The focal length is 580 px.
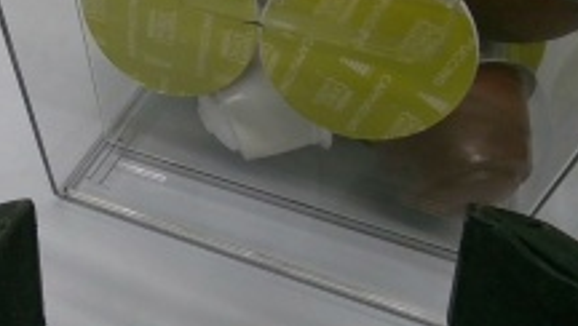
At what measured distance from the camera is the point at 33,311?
0.086 m

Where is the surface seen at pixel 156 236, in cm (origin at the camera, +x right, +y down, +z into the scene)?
(-4.5, 2.5, 19.4)

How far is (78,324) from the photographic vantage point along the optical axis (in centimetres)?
16.8

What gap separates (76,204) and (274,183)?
71 mm

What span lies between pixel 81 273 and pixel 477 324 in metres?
0.129

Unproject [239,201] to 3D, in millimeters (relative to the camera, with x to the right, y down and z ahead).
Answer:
(-18, 14, 208)

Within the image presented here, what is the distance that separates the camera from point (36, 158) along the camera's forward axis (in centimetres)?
21.2

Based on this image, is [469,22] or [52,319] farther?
[52,319]

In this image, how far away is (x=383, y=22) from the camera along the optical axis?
0.144 meters

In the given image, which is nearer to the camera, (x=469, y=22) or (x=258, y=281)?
(x=469, y=22)

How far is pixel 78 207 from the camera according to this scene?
0.199 m

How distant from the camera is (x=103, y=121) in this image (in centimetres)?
20.1

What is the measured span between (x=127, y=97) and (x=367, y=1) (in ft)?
0.281

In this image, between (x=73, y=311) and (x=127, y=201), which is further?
(x=127, y=201)

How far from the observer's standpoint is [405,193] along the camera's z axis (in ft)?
0.615

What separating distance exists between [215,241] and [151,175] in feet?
0.124

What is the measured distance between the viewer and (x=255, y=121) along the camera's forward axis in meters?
0.182
